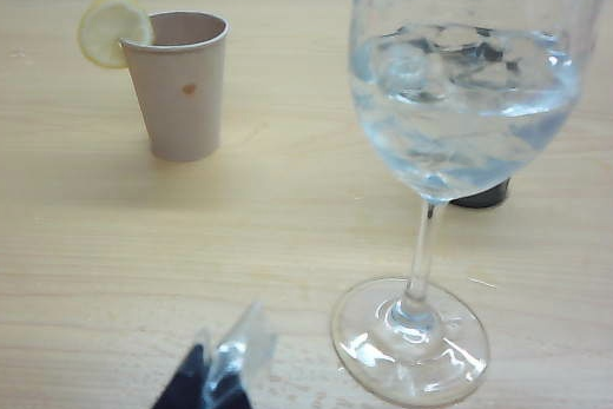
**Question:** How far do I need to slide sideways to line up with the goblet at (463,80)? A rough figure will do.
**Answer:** 70 millimeters to the right

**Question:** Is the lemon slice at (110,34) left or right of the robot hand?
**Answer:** left

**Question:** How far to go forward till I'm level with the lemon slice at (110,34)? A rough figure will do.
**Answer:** 279 millimeters

